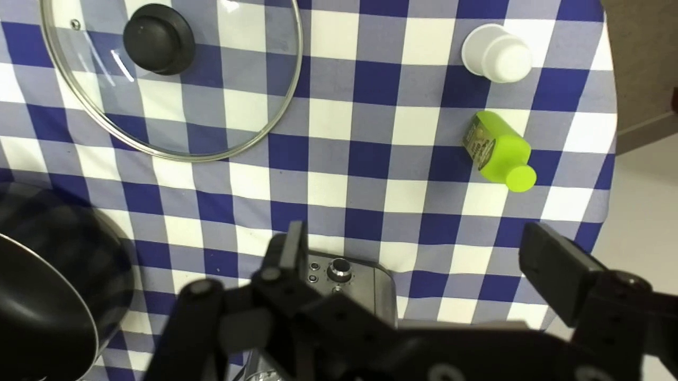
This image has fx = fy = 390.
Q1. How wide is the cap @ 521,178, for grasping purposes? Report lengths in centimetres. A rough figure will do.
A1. My estimate is 2 cm.

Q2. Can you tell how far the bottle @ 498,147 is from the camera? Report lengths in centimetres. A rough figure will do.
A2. 32 cm, roughly.

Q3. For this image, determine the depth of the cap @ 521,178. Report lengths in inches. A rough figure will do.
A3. That's 12 in.

